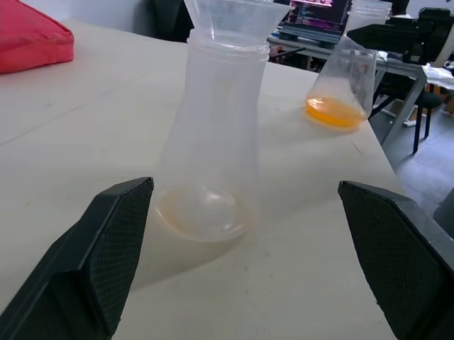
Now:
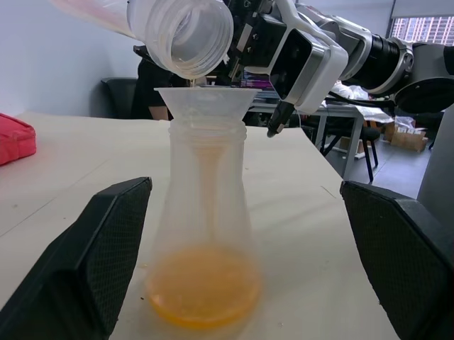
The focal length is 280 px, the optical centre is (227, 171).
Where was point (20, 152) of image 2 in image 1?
[57, 56]
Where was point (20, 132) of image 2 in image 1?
[59, 35]
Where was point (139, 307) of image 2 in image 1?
hidden
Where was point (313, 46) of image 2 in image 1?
out of view
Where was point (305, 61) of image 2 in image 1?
out of view
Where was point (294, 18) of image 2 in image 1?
out of view
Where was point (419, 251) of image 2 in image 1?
on the gripper
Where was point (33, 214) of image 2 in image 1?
[61, 117]
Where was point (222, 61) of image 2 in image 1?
out of view
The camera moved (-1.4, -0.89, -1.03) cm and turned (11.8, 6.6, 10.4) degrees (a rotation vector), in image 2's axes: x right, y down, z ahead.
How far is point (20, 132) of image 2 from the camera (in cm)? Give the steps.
Match in image 1: (59, 35)
Lens distortion: small
Corrected for the turn = (59, 35) rotated by (-11.8, -6.6, -10.4) degrees = (7, 127)
Disparity in x = 7 − 20 = -13 px
Pixels from centre = 7 − 227 = -220 px
Depth = (focal length × move right − pixels from centre × move ahead) ÷ disparity = (280 × (-1.4) − (-220) × (-1.03)) ÷ (-13) = (-392 − 226.6) ÷ (-13) = -618.6 ÷ (-13) = 47.6 cm
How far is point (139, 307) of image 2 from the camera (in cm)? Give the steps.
Match in image 1: hidden, so can't triangulate
Depth by eye ≈ 19.1 cm
